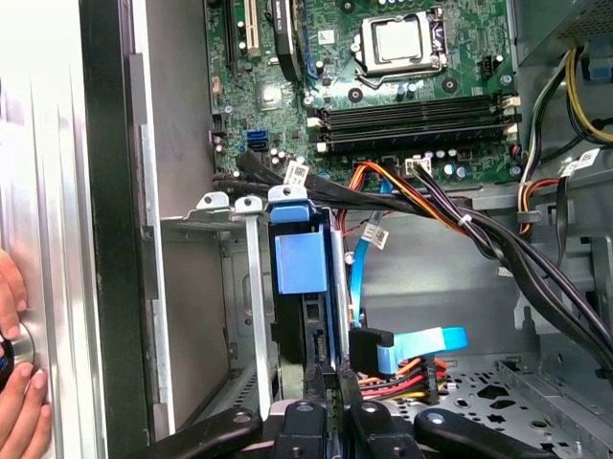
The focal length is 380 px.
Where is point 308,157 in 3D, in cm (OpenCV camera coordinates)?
(0.2, -6.2, 30.8)

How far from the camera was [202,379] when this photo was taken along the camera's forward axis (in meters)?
0.25

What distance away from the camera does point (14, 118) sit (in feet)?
1.16

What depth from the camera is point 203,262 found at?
0.28m

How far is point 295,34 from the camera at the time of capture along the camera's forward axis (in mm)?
249

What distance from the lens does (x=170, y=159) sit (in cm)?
22.7

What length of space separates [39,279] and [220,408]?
9.26 inches

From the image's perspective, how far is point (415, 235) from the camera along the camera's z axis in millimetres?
319

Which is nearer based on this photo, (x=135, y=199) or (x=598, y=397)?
(x=135, y=199)

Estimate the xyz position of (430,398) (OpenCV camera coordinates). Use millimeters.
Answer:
(55, 73, 168)

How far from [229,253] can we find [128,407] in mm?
181

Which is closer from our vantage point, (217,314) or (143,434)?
(143,434)

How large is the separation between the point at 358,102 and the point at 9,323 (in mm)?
354

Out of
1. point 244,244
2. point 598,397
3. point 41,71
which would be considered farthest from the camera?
point 41,71

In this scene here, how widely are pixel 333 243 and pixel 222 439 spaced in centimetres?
10.2

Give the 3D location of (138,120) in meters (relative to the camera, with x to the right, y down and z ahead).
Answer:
(-0.073, -0.049, 0.163)

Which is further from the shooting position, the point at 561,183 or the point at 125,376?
the point at 561,183

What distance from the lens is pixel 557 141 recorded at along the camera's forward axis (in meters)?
0.30

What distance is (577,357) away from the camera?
0.826 feet

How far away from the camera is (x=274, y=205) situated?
6.72 inches

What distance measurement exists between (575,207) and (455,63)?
0.479 feet

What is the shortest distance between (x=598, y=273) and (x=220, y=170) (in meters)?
0.30

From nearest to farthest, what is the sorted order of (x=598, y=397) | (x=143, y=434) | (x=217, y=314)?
1. (x=143, y=434)
2. (x=598, y=397)
3. (x=217, y=314)
